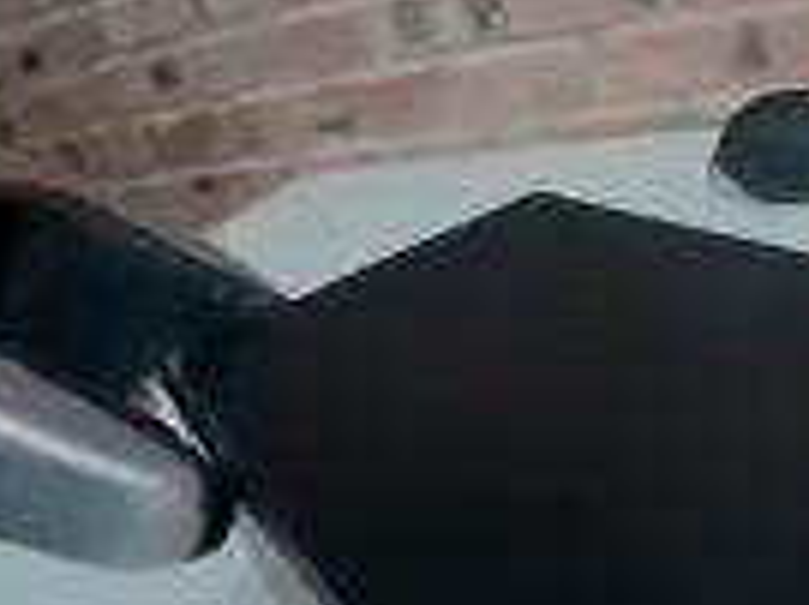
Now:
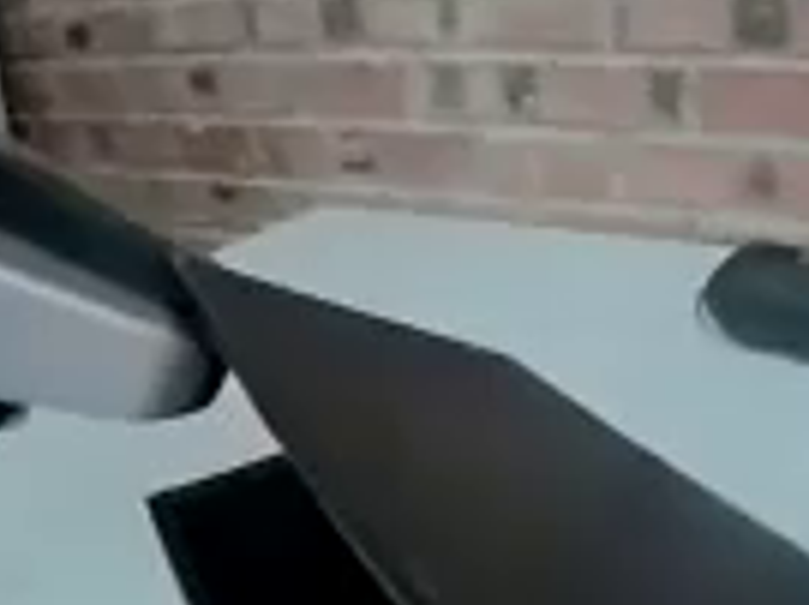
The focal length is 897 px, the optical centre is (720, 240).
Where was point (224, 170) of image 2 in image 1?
[200, 162]
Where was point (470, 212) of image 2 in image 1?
[457, 147]
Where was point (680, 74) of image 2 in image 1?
out of view
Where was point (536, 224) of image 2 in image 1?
[528, 145]
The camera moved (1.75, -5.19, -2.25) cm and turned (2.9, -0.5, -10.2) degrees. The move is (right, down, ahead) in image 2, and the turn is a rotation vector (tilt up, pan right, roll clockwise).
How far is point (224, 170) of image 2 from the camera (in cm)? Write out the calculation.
Same point in image 1: (200, 162)
Lens distortion: too large to triangulate
Depth: about 81.0 cm
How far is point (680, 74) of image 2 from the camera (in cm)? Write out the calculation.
Same point in image 1: out of view, so can't triangulate
Depth: about 64.5 cm
